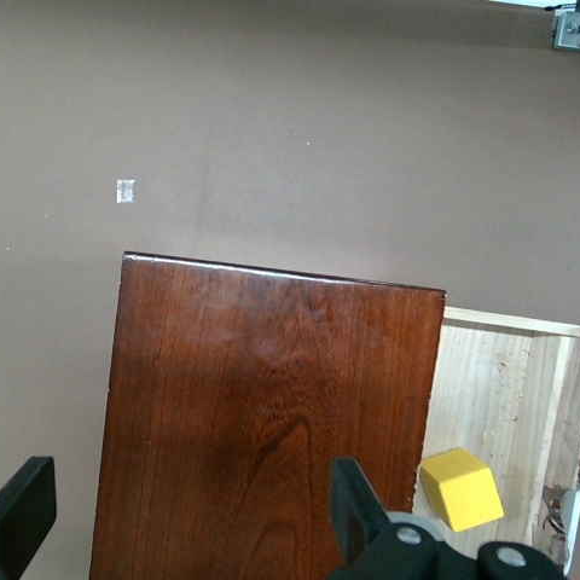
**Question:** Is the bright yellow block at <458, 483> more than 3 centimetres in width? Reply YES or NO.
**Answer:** YES

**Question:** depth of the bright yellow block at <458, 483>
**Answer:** 41.2 centimetres

